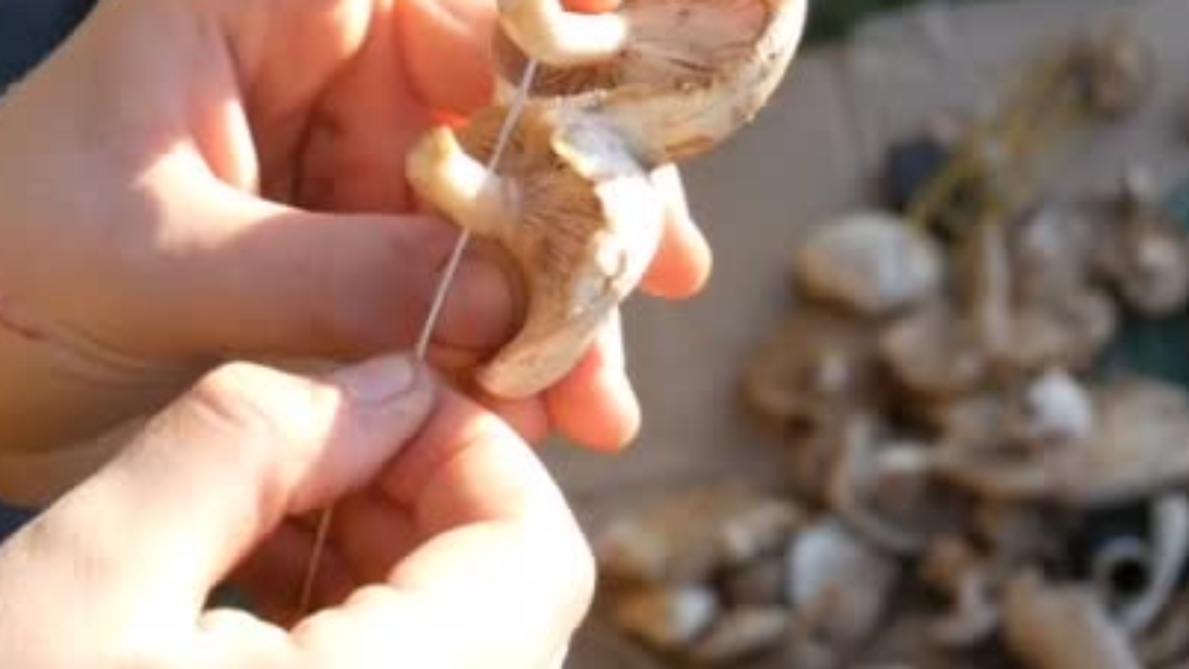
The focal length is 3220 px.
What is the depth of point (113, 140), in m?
0.590
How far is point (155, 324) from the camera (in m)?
0.592
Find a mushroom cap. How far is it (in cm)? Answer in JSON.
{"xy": [669, 34], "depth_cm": 57.4}
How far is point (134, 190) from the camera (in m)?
0.588
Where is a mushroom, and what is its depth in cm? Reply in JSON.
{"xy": [610, 125], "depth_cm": 56.4}
